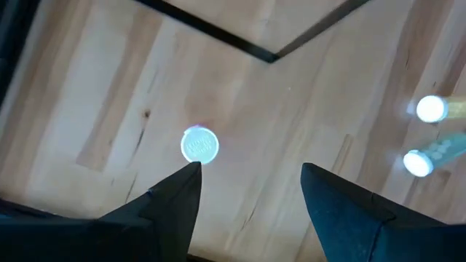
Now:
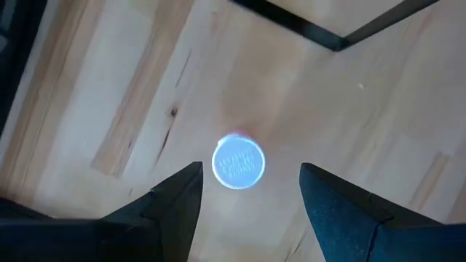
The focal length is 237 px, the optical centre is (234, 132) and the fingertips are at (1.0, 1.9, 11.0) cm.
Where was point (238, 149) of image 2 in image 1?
[200, 136]
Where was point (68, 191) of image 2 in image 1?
[55, 186]
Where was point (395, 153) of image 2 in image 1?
[316, 139]
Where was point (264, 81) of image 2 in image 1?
[218, 87]
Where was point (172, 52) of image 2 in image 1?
[144, 65]
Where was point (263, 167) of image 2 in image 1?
[217, 148]
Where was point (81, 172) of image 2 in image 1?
[67, 168]
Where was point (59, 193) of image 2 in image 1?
[47, 189]
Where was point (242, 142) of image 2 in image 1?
[202, 131]
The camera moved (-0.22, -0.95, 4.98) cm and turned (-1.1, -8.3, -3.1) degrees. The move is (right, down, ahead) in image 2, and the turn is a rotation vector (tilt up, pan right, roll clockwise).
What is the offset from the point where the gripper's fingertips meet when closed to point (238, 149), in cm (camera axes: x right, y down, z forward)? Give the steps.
Same point in image 1: (200, 136)
Lens distortion: small
Corrected for the turn = (200, 136) rotated by (1.1, 8.3, 3.1) degrees = (235, 131)
Shift in y = 131 - 149 = -18 px
Pixels from centre = 131 - 132 = -1 px
Depth = (focal length · move down - pixels from centre · move ahead) / shift = (237 · (-0.95) - (-1) · 4.98) / (-18) = (-225.15 - (-4.98)) / (-18) = -220.17 / (-18) = 12.2 cm
Right of the camera = (x - centre x) · depth / focal length = (238 - 234) · 12.2 / 237 = 0.2 cm
Down from the camera = (y - centre y) · depth / focal length = (149 - 132) · 12.2 / 237 = 0.9 cm
From the fingertips = (right, down, depth) - fingertips = (0.2, 0.9, 12.2) - (1.0, 1.9, 11.0) = (-0.8, -1.0, 1.2) cm
Would the fingertips close on that exact spot? no
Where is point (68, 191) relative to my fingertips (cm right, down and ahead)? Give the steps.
Same point in image 1: (55, 186)
Lens distortion: small
Corrected for the turn = (55, 186) rotated by (1.1, 8.3, 3.1) degrees = (102, 169)
Shift in x = 102 - 68 = 34 px
Pixels from centre = 102 - 234 = -132 px
Depth = (focal length · move right - pixels from centre · move ahead) / shift = (237 · (-0.22) - (-132) · 4.98) / 34 = (-52.14 - (-657.36)) / 34 = 605.22 / 34 = 17.8 cm
Right of the camera ≈ -12.7 cm
Down from the camera ≈ 4.5 cm
From the fingertips = (right, down, depth) - fingertips = (-12.7, 4.5, 17.8) - (1.0, 1.9, 11.0) = (-13.7, 2.6, 6.8) cm
Would the fingertips close on that exact spot? no
